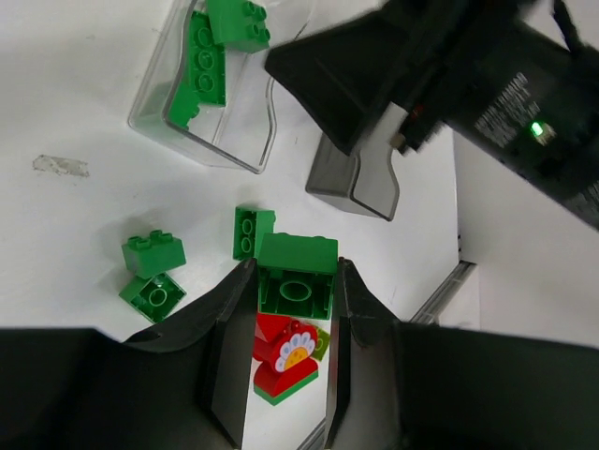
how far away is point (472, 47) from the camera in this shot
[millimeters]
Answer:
157 millimeters
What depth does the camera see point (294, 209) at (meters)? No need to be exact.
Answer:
0.38 meters
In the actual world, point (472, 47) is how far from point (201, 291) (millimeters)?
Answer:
258 millimeters
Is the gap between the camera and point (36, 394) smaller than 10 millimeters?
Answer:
No
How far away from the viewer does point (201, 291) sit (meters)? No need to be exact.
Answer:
0.31 meters
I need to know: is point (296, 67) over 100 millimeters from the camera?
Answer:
Yes
